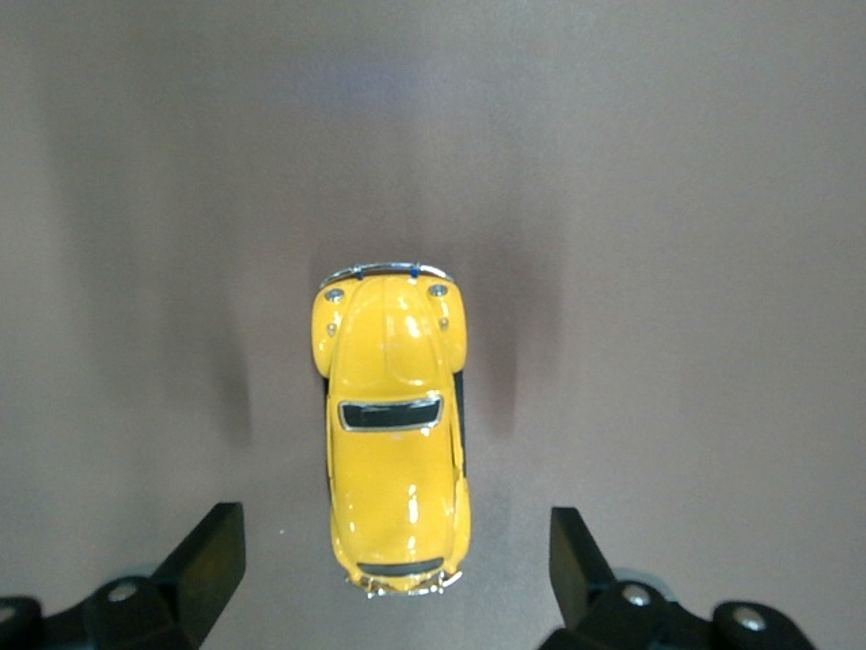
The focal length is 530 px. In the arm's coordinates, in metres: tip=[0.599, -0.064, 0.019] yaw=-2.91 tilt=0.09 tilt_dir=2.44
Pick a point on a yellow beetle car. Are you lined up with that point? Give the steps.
Yellow beetle car: pixel (389, 321)
Spot straight below the gripper: (401, 517)
Offset right in the picture ≈ -0.003 m
Offset up in the picture ≈ 0.063 m
Picture right, in the arm's axes = (cos(yaw), sin(yaw)) = (cos(-2.91), sin(-2.91)) = (-0.973, -0.230)
Picture up, in the arm's axes = (-sin(yaw), cos(yaw)) = (0.230, -0.973)
Move = offset right * picture right + offset up * picture up = -0.003 * (-0.973, -0.230) + 0.063 * (0.230, -0.973) = (0.017, -0.061) m
Goal = tip + move = (0.599, -0.064) + (0.017, -0.061) = (0.616, -0.125) m
Length of the move = sqrt(0.017^2 + (-0.061)^2) = 0.063 m
Lined up (within 0.02 m)? 0.063 >= 0.02, so no
